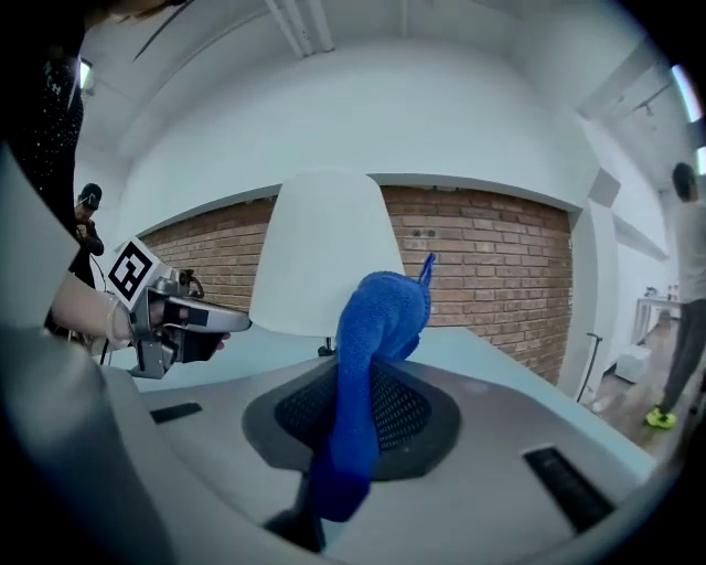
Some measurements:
Between the spot at pixel [496, 234] and the spot at pixel [273, 382], the greater distance from the camera belongs to the spot at pixel [496, 234].
In the real scene, the shade at [321, 259] and the spot at pixel [371, 232] are separated by 5.7 cm, point to point.
The depth of the cloth at [370, 354] is 9.5 cm.
Looking through the camera, the shade at [321, 259] is about 14.5 cm away.
